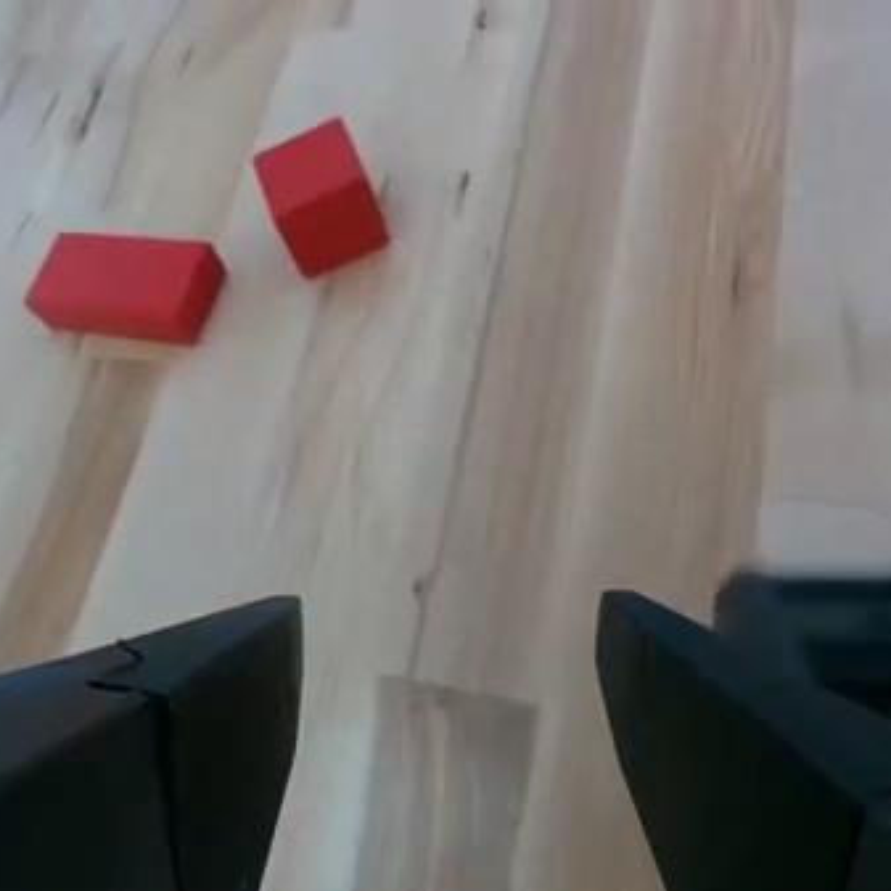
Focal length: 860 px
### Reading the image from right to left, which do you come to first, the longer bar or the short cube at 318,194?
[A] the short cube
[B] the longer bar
[A] the short cube

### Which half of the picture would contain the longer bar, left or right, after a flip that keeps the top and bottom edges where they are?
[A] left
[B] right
[B] right

